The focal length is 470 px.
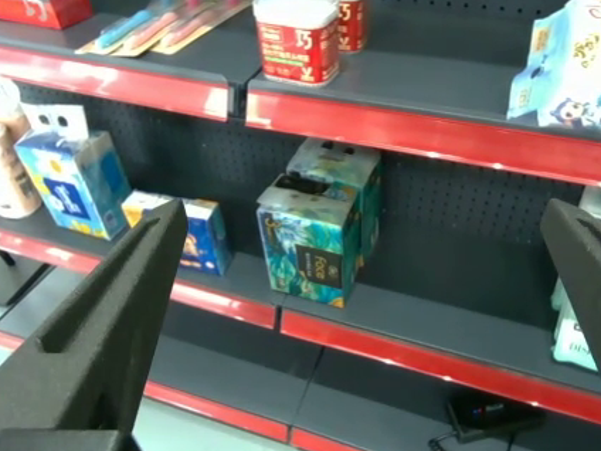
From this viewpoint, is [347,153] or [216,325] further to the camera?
[216,325]

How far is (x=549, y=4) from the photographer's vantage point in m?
0.587

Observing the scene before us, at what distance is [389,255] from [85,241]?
1.772 feet

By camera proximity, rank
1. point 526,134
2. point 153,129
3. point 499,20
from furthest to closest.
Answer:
point 153,129 > point 499,20 > point 526,134

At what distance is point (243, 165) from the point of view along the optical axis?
94.7 cm

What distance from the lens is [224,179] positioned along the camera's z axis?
3.206 ft

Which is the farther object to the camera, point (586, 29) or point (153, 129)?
point (153, 129)

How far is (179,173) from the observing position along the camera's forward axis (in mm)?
992

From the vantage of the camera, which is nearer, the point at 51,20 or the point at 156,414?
the point at 51,20

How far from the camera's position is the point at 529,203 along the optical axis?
2.583 ft

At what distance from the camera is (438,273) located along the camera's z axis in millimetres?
794

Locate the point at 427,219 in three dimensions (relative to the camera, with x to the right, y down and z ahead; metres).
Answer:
(0.245, -0.012, 0.881)

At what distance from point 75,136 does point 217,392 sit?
56.0 centimetres

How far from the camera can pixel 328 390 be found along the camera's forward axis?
98.6 centimetres

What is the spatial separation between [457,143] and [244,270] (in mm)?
463

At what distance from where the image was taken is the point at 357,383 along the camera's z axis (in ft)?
3.272

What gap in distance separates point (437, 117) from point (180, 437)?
861 millimetres

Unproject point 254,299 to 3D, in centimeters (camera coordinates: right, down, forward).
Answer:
(-7.2, 12.0, 75.8)

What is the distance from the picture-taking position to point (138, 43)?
575 millimetres

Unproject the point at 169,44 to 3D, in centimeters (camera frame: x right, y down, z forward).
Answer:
(-15.7, -21.8, 57.9)

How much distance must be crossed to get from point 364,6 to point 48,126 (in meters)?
0.563

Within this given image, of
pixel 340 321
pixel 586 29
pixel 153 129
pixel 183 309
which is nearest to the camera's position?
pixel 586 29

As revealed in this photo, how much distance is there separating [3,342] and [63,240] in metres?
0.402
